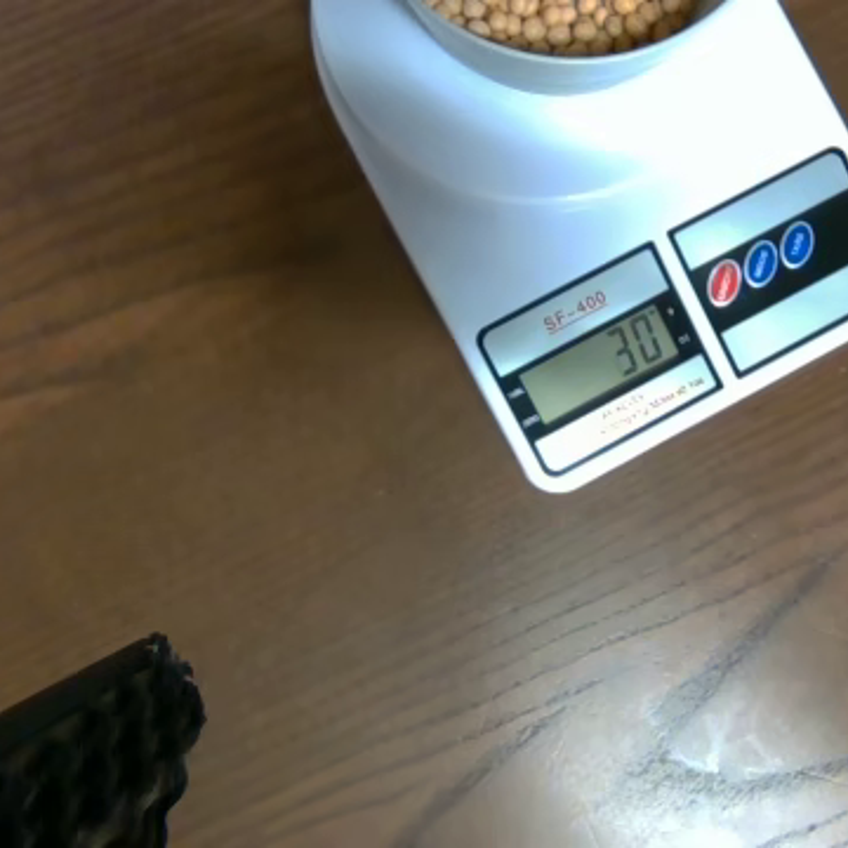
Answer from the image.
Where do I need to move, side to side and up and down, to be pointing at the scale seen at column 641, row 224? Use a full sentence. 3.5 centimeters to the right and 2.0 centimeters up should do it.
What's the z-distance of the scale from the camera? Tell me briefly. 25.4 centimeters from the camera.
